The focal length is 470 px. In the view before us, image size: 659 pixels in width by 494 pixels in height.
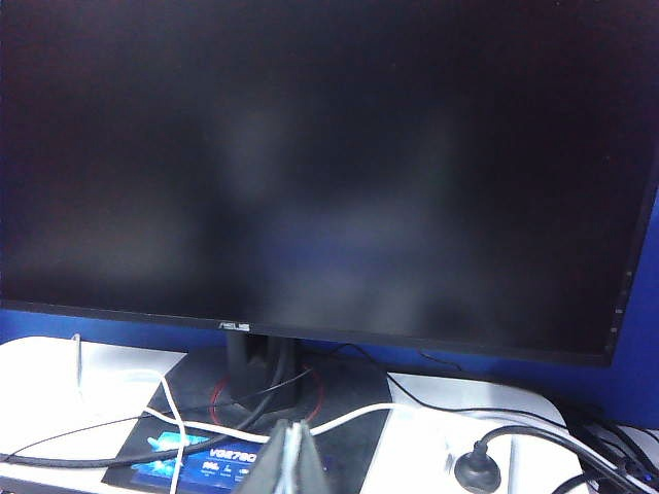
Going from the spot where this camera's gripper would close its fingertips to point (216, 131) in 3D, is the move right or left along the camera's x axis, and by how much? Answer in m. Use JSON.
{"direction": "left", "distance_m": 0.080}

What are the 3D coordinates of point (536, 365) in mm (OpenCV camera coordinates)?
(228, 136, 532)

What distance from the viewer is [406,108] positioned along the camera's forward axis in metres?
0.320

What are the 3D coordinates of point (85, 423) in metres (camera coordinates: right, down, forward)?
(-0.266, 0.190, 0.502)

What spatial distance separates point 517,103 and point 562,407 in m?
0.371

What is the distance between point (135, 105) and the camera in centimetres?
36.0

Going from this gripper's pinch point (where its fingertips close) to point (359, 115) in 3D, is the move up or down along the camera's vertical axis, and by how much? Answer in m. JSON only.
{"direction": "up", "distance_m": 0.128}

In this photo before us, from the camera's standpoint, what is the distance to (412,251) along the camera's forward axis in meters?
0.357

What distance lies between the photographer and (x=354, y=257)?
369 millimetres

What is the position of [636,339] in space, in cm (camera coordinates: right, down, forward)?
(31.7, 9.8, 49.4)

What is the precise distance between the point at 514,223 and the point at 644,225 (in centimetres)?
8.3

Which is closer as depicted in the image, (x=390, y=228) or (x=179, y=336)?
(x=390, y=228)

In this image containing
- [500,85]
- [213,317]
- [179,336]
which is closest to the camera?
[500,85]

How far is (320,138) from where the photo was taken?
33.9 centimetres

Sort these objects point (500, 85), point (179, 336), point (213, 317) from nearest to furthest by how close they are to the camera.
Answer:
point (500, 85) → point (213, 317) → point (179, 336)

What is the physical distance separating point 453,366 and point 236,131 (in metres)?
0.377

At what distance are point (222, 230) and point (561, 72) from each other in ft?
0.878

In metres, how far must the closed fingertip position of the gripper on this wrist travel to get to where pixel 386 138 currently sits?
0.263

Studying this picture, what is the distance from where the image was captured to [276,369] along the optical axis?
0.475 m

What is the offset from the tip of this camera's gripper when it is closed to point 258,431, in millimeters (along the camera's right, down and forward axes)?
(-68, 151, 378)

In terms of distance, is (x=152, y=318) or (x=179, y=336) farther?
(x=179, y=336)

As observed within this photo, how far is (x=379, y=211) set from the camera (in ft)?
1.150

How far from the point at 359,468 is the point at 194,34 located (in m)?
0.390

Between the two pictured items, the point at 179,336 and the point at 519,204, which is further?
the point at 179,336

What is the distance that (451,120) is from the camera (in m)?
0.317

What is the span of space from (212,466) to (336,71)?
36.5 centimetres

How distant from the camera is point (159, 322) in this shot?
17.01 inches
